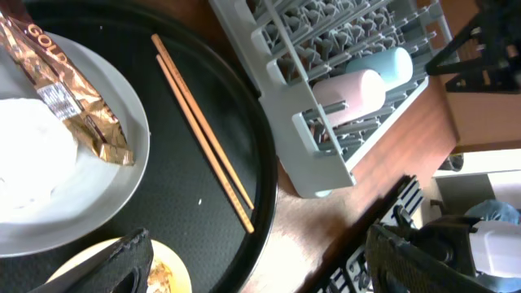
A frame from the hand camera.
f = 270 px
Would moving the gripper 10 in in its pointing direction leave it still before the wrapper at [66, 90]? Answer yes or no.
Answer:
no
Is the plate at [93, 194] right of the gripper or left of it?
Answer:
left
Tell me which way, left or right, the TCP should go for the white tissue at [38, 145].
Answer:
left
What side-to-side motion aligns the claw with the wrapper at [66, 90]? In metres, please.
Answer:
left 0.172 m
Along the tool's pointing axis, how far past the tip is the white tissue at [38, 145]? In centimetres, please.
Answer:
~12.1 cm
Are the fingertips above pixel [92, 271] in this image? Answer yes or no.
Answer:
yes
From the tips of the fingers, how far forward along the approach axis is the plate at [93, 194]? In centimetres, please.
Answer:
~13.5 cm
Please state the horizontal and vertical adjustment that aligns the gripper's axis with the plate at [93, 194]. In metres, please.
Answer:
left 0.161 m, down 0.080 m
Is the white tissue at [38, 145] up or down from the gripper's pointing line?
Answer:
down
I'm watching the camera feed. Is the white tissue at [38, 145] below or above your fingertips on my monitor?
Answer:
above
